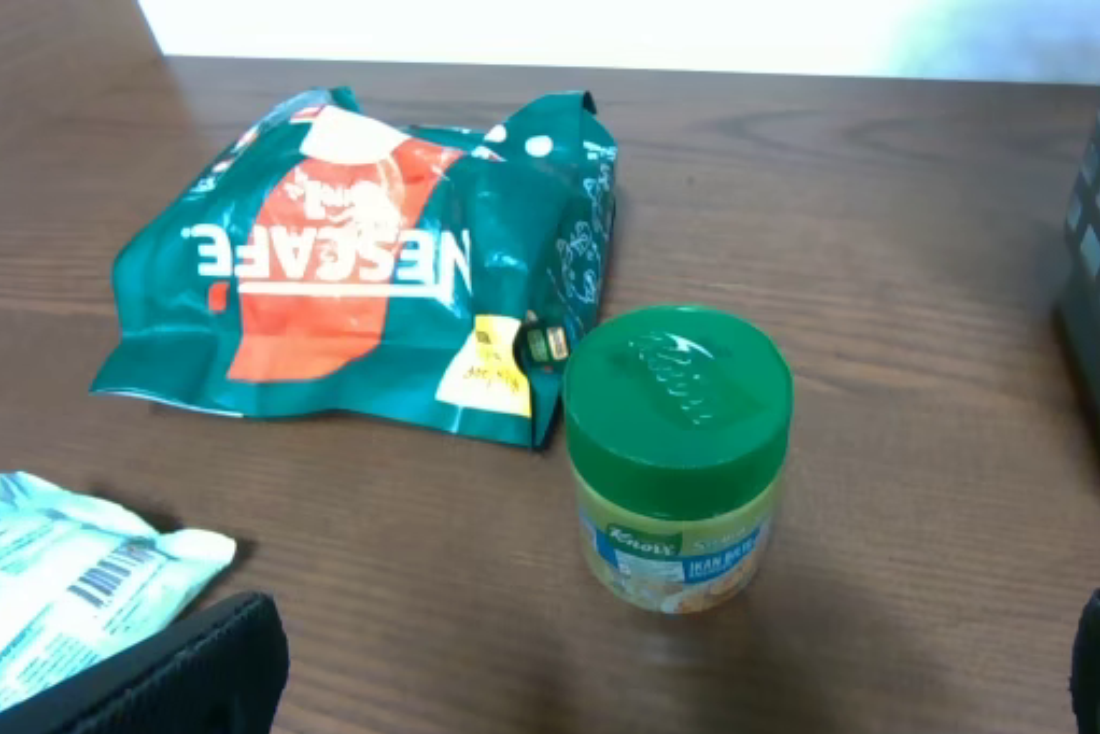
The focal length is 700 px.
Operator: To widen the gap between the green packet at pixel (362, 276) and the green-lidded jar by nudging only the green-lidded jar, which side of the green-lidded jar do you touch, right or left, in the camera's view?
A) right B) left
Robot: B
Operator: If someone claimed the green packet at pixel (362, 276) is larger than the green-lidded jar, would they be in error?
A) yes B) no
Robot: B
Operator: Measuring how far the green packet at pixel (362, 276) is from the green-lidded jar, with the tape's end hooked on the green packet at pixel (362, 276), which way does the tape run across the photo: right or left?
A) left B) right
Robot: B
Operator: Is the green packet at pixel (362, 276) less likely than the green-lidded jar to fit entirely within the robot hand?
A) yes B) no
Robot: A
